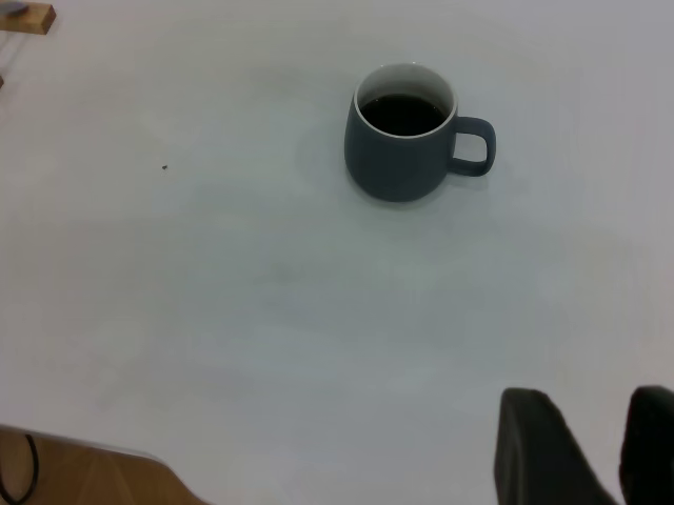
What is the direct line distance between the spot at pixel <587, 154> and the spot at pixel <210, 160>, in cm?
35.1
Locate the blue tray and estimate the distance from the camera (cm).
Not visible
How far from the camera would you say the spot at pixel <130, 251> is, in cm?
54.3
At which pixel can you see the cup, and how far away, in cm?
<401, 159>, 51.3 cm
